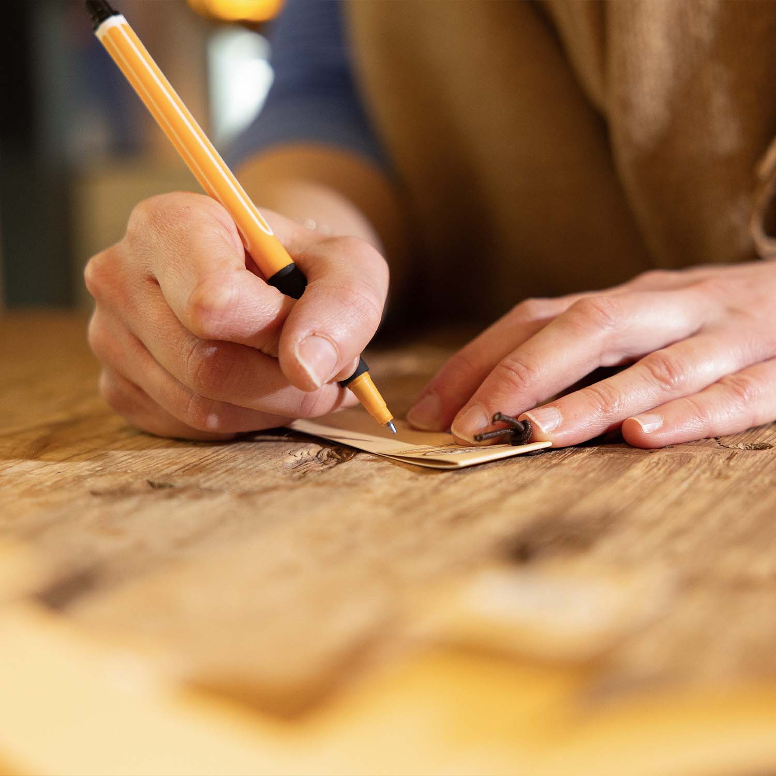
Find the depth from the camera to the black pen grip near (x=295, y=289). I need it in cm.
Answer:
29.9
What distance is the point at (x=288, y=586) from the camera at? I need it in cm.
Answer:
22.3
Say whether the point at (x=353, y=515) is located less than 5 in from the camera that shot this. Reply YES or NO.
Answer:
NO
